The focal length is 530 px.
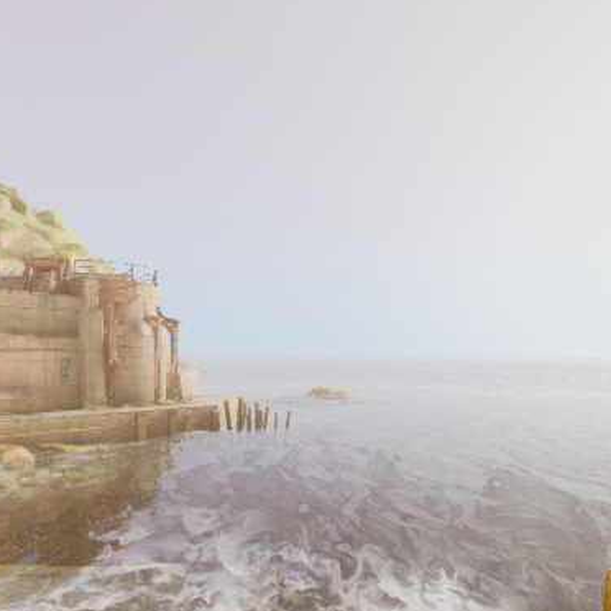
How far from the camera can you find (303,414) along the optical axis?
153 feet

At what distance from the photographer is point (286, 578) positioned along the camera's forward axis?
12.2 m

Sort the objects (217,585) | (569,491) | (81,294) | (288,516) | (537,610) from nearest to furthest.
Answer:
1. (537,610)
2. (217,585)
3. (288,516)
4. (569,491)
5. (81,294)

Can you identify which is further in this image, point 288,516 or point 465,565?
point 288,516

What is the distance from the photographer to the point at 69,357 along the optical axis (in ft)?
93.1

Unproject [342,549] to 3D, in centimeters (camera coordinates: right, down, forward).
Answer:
(107, 690, 1401)

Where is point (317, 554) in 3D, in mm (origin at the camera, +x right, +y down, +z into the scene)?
(369, 6854, 13691)

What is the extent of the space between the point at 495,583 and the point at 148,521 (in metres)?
10.8

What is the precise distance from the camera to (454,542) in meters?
14.3

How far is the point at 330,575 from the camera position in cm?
1229

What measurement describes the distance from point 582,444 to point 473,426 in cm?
930

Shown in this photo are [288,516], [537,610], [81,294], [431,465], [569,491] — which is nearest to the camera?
[537,610]

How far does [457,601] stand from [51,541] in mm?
11434

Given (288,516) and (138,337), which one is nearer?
(288,516)

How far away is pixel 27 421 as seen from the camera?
24250 millimetres

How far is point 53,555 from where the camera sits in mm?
14024

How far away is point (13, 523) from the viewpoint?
16.1 m

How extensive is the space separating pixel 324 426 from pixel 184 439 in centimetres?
1330

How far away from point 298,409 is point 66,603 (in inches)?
1639

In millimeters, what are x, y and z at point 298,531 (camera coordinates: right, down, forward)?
(-184, 7032, 15577)

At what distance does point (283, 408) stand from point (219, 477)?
97.2 ft

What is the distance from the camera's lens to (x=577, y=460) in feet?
84.4

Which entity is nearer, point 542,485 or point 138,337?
point 542,485
